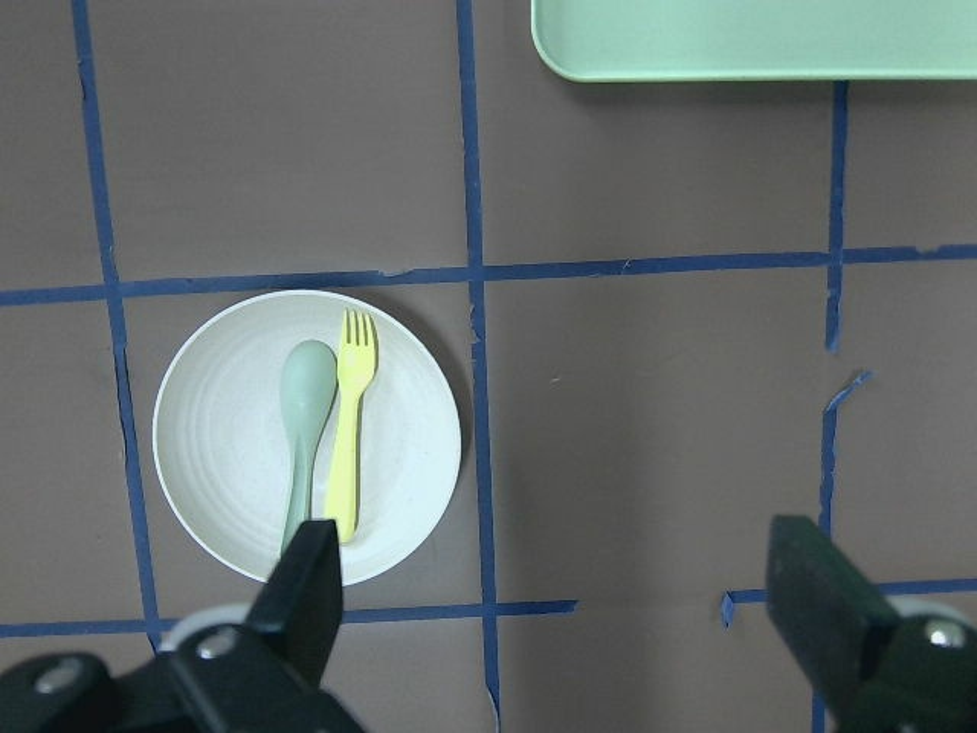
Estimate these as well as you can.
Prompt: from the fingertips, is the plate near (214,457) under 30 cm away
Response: No

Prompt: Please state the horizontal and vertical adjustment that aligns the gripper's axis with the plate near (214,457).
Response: Left 21.0 cm / down 8.8 cm

